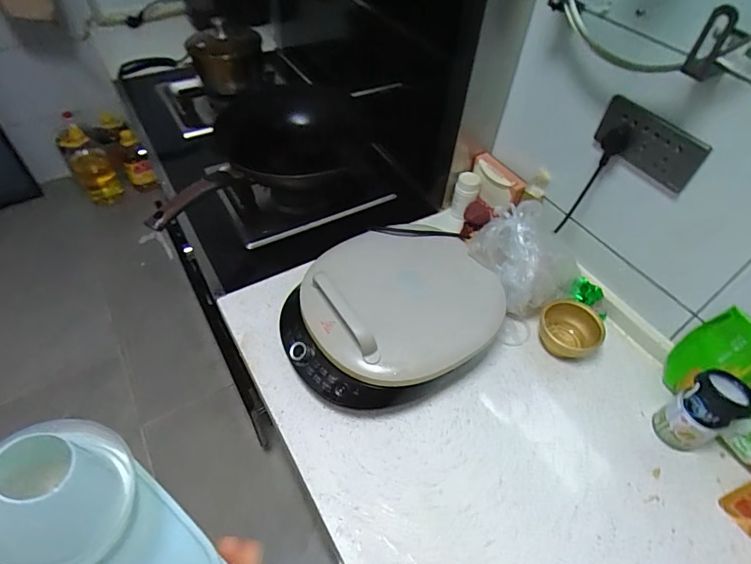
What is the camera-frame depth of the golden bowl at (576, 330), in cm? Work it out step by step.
Edge pixels: (538, 330), (605, 330)
Actual span parallel to the image plane: about 11.4 cm
Span in the image = 605 - 538 = 67 px
Focal length: about 450 px
Depth = focal length * actual span / span in the image = 450 * 11.4 / 67 = 76.6 cm
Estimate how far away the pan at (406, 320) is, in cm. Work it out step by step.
Edge pixels: (278, 321), (503, 320)
Actual span parallel to the image plane: about 36.0 cm
Span in the image = sqrt((503 - 278)^2 + (321 - 320)^2) = 225 px
Depth = focal length * actual span / span in the image = 450 * 36.0 / 225 = 72.0 cm
